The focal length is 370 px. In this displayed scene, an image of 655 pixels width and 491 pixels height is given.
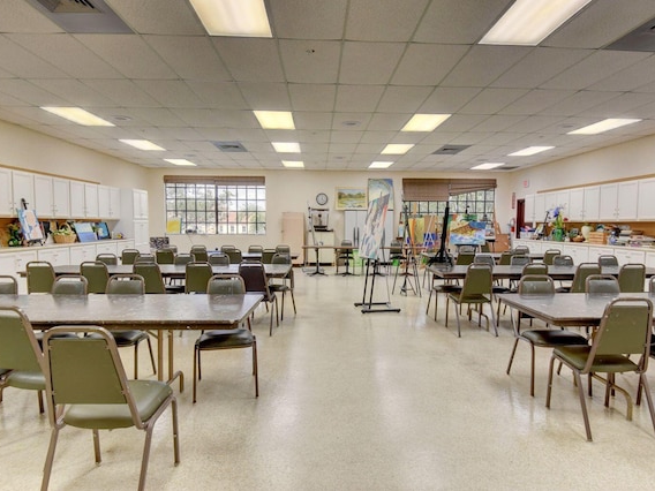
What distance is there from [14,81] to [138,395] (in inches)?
195

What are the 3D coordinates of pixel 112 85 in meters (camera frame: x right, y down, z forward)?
(-2.81, -2.09, 4.93)

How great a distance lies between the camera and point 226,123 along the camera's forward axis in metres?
6.71

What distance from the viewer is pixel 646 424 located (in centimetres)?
264

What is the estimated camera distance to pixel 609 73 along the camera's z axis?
166 inches

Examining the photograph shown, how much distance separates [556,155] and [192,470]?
34.3ft

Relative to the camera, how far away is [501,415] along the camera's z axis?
2831 mm

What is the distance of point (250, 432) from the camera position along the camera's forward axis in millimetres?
2670

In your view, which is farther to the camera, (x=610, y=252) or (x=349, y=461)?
(x=610, y=252)

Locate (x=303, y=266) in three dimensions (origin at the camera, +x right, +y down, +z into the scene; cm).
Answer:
(-73, 68, 1167)

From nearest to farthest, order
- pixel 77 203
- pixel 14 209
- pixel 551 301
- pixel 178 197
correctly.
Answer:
pixel 551 301
pixel 14 209
pixel 77 203
pixel 178 197

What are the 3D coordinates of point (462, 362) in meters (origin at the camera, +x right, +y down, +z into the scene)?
(1.49, 1.28, 3.95)

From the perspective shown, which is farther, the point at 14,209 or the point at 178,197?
the point at 178,197

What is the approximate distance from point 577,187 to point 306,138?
276 inches

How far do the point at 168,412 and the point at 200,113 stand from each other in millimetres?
4770

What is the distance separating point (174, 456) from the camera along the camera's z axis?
2.35 meters

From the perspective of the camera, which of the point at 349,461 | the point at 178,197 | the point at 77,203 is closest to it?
the point at 349,461

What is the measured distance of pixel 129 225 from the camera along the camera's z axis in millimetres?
10055

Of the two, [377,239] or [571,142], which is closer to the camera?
[377,239]

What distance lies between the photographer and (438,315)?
5.93m

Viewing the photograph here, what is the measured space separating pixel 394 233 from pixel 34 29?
10.5 m

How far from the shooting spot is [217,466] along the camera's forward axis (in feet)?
7.55

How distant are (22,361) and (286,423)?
1723mm
